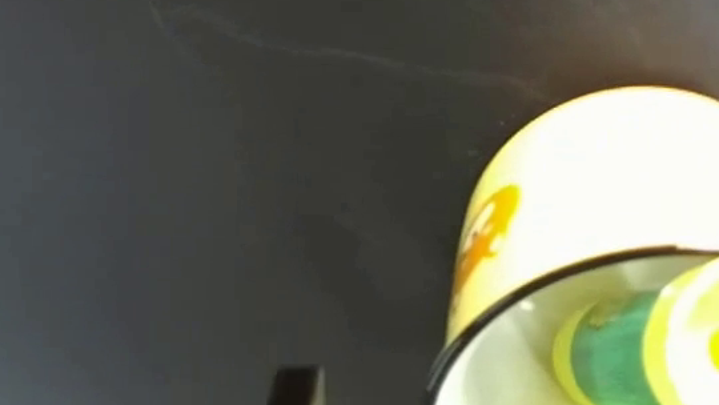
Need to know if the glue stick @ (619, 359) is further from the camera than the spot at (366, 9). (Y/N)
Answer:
N
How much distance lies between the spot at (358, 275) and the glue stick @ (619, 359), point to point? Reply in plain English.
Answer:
roughly 0.112m
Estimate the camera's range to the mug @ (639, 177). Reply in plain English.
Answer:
The camera is 0.193m from the mug @ (639, 177).
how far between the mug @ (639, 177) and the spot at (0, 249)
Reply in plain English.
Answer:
Around 0.195m, point to point.
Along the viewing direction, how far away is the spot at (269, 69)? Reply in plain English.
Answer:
I'd say 0.257m.
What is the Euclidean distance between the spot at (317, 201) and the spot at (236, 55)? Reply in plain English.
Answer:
Close to 0.046m.
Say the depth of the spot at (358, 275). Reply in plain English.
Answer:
0.283m or so.
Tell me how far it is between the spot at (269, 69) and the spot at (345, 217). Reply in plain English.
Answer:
It's about 0.046m.
